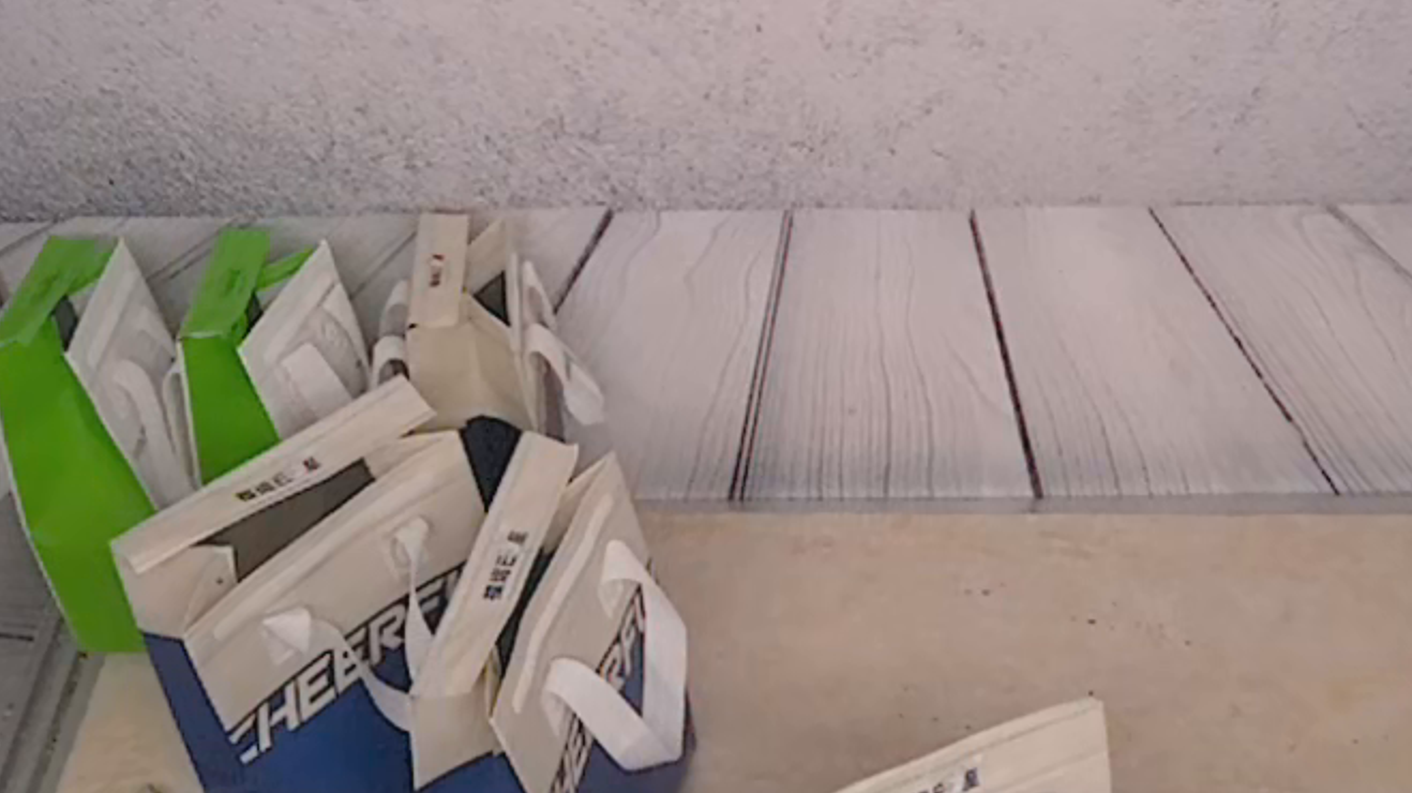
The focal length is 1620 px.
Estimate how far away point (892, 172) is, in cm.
105.9
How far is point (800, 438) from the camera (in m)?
1.224
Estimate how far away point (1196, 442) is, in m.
1.234
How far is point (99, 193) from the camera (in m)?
1.065
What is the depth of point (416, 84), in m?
1.012
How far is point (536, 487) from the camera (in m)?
0.876
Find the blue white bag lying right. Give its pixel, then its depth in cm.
(551, 721), 84.0 cm
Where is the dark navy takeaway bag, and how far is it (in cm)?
(474, 341), 99.7 cm
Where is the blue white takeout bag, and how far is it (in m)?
(288, 611), 0.873 m
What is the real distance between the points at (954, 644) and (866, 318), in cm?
24.1
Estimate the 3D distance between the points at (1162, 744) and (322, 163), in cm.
67.5
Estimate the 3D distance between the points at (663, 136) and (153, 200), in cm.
34.3
